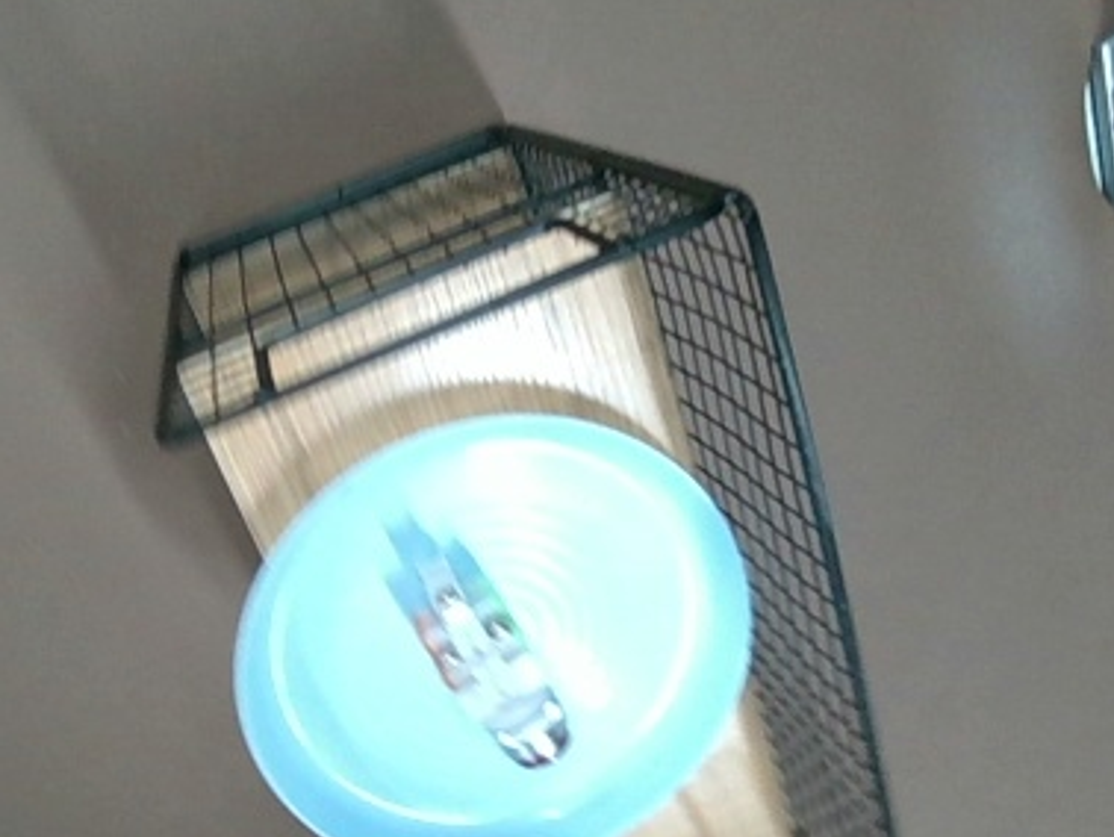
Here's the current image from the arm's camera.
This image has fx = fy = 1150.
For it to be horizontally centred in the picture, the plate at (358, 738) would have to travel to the right.
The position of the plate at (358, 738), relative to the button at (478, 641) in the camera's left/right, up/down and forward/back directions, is 4 centimetres left, 4 centimetres down and 5 centimetres forward.
